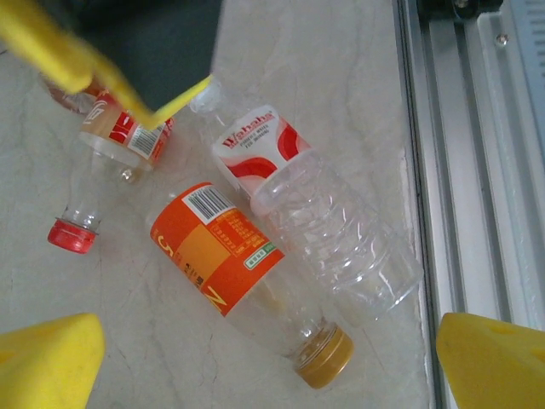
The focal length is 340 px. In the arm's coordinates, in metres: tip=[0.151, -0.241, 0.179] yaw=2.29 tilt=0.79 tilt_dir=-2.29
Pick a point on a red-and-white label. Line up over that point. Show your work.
Red-and-white label: at (260, 151)
Going straight down, the gripper lands at: (295, 323)
Error right in the image ≈ -0.018 m
Error up in the image ≈ 0.107 m
Image right, in the arm's axes = (cos(yaw), sin(yaw)) = (cos(2.29), sin(2.29)) = (-0.659, 0.752)
Image up, in the arm's axes = (-sin(yaw), cos(yaw)) = (-0.752, -0.659)
Move = error right × image right + error up × image up = -0.018 × (-0.659, 0.752) + 0.107 × (-0.752, -0.659) = (-0.069, -0.084) m
Target = tip + move = (0.151, -0.241) + (-0.069, -0.084) = (0.082, -0.325) m
Length of the move = √((-0.069)² + (-0.084)²) = 0.109 m
Lined up already (within 0.02 m)? 0.109 ≥ 0.02, so no
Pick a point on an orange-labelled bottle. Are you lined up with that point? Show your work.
Orange-labelled bottle: at (223, 251)
Going straight down, the gripper lands at: (295, 323)
Error right in the image ≈ -0.041 m
Error up in the image ≈ 0.043 m
Image right, in the arm's axes = (cos(yaw), sin(yaw)) = (cos(2.29), sin(2.29)) = (-0.659, 0.752)
Image up, in the arm's axes = (-sin(yaw), cos(yaw)) = (-0.752, -0.659)
Move = error right × image right + error up × image up = -0.041 × (-0.659, 0.752) + 0.043 × (-0.752, -0.659) = (-0.005, -0.059) m
Target = tip + move = (0.151, -0.241) + (-0.005, -0.059) = (0.146, -0.300) m
Length of the move = √((-0.005)² + (-0.059)²) = 0.059 m
Lined up (within 0.02 m)? 0.059 ≥ 0.02, so no
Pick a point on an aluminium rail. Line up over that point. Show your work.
Aluminium rail: at (447, 128)
Going straight down, the gripper lands at: (295, 323)
Error right in the image ≈ 0.129 m
Error up in the image ≈ 0.150 m
Image right, in the arm's axes = (cos(yaw), sin(yaw)) = (cos(2.29), sin(2.29)) = (-0.659, 0.752)
Image up, in the arm's axes = (-sin(yaw), cos(yaw)) = (-0.752, -0.659)
Move = error right × image right + error up × image up = 0.129 × (-0.659, 0.752) + 0.150 × (-0.752, -0.659) = (-0.198, -0.002) m
Target = tip + move = (0.151, -0.241) + (-0.198, -0.002) = (-0.047, -0.243) m
Length of the move = √((-0.198)² + (-0.002)²) = 0.198 m
Lined up already (within 0.02 m)? 0.198 ≥ 0.02, so no
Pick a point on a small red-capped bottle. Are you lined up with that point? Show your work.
Small red-capped bottle: at (92, 179)
Going straight down, the gripper lands at: (295, 323)
Error right in the image ≈ -0.180 m
Error up in the image ≈ 0.123 m
Image right, in the arm's axes = (cos(yaw), sin(yaw)) = (cos(2.29), sin(2.29)) = (-0.659, 0.752)
Image up, in the arm's axes = (-sin(yaw), cos(yaw)) = (-0.752, -0.659)
Move = error right × image right + error up × image up = -0.180 × (-0.659, 0.752) + 0.123 × (-0.752, -0.659) = (0.026, -0.216) m
Target = tip + move = (0.151, -0.241) + (0.026, -0.216) = (0.177, -0.457) m
Length of the move = √(0.026² + (-0.216)²) = 0.218 m
Lined up (within 0.02 m)? 0.218 ≥ 0.02, so no
